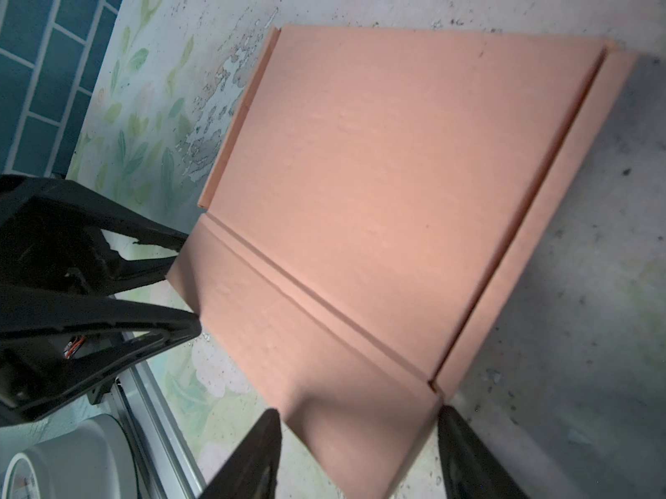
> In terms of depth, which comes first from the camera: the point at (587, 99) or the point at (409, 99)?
the point at (587, 99)
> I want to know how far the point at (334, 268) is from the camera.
10.5 cm
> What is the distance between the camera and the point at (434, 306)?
8.3 cm
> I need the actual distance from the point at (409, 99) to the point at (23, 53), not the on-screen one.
61.0 cm
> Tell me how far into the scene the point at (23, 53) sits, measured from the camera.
44.5 cm
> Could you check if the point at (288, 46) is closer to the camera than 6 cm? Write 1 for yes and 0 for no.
0
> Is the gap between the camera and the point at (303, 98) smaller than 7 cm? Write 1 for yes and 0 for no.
0
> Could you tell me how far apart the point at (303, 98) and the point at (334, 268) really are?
7.8 cm
